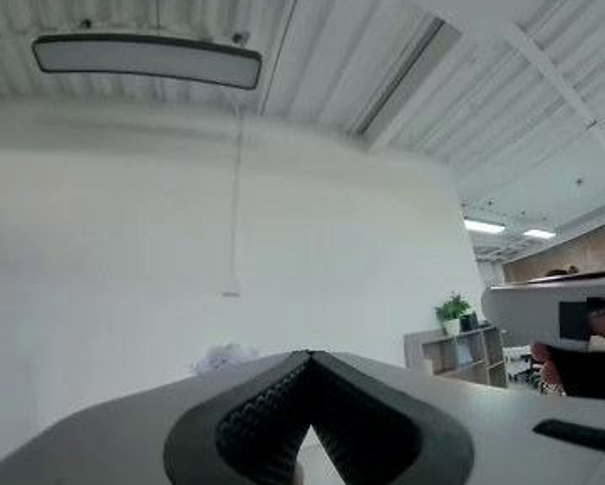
(1) How far apart, point to point, are the point at column 141, row 177 and the point at column 121, row 219?
1) 50 centimetres
2) 15 centimetres
3) 27 centimetres
Solution: 3) 27 centimetres
(2) How far away from the viewer does the point at column 141, row 177 sit?
1) 188 centimetres
2) 128 centimetres
3) 88 centimetres
4) 275 centimetres
Solution: 2) 128 centimetres
(3) Work out how far the point at column 451, row 234 is from the camera's viewpoint.
1) 370 centimetres
2) 98 centimetres
3) 191 centimetres
Solution: 3) 191 centimetres
(4) Camera-to-point at column 463, row 103 range?
1) 82 centimetres
2) 158 centimetres
3) 302 centimetres
4) 578 centimetres
Solution: 2) 158 centimetres
(5) Would the point at column 163, row 121 be farther from the viewpoint than the point at column 121, row 219?
1) No
2) Yes
Solution: 2) Yes
(6) Is the point at column 213, row 99 in excess of 80 centimetres from the lens?
1) No
2) Yes
Solution: 2) Yes
(7) Let me know the depth of the point at column 434, row 188.
1) 61 centimetres
2) 204 centimetres
3) 112 centimetres
Solution: 2) 204 centimetres
